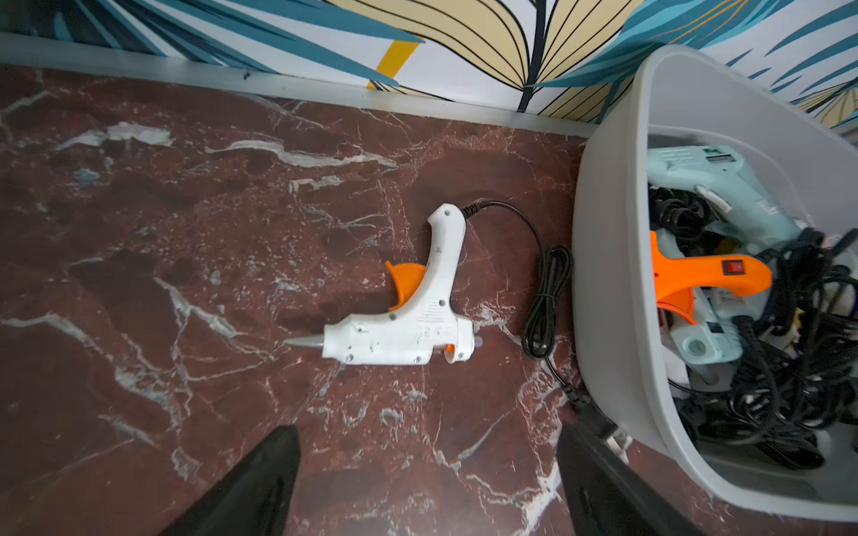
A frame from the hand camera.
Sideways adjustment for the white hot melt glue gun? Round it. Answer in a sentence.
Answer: For the fingers to line up with the white hot melt glue gun, the hand should shift 2 cm left.
